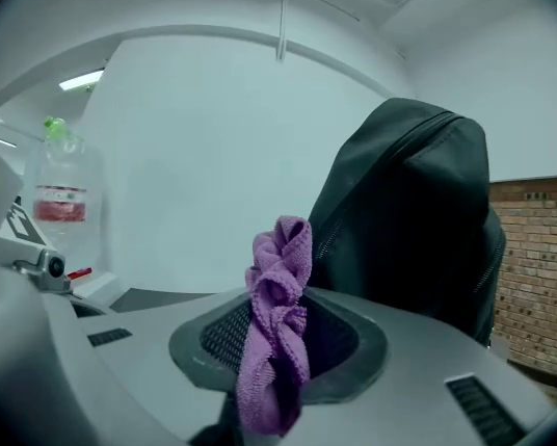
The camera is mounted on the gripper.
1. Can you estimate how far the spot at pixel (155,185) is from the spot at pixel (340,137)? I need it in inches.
~37.2 inches
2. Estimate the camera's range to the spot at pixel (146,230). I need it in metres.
~0.531 metres
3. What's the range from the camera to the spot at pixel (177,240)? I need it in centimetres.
~57.7 centimetres
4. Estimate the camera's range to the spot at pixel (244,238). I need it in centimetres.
~66.3 centimetres
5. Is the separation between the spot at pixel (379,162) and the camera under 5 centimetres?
no
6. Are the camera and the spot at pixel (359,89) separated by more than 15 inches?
yes
